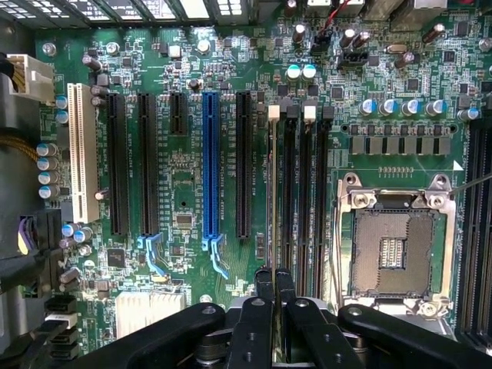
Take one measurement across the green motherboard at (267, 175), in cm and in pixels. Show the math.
Actual size ≈ 23.5 cm
Edges: (98, 187), (466, 161)
Apparent size = √((466 − 98)² + (187 − 161)²) = 369 px
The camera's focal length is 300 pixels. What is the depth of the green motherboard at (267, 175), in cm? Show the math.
Depth = focal length × actual size ÷ apparent size = 300 × 23.5 ÷ 369 = 19.1 cm
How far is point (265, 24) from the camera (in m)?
0.19
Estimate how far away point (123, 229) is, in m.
0.20
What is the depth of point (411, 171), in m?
0.19
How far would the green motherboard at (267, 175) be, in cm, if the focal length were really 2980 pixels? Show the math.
Depth = focal length × actual size ÷ apparent size = 2980 × 23.5 ÷ 369 = 189.8 cm
